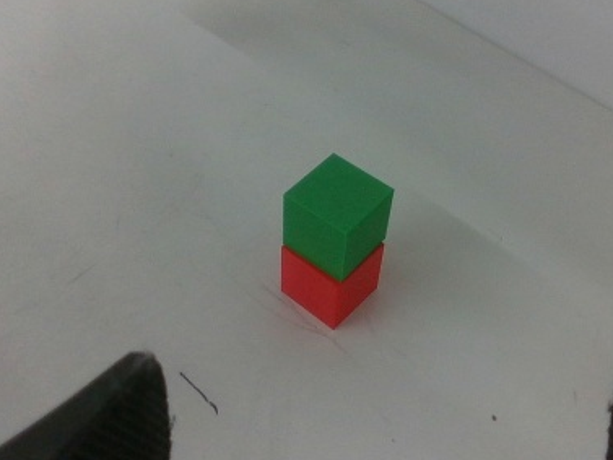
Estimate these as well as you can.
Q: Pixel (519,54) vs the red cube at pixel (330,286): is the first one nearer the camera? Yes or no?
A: no
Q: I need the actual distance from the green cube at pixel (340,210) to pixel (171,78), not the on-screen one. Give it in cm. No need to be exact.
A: Estimated: 30 centimeters.
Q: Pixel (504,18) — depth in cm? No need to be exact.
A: Its depth is about 72 centimeters.
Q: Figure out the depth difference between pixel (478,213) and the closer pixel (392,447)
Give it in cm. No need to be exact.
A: The gap is 13 centimeters.
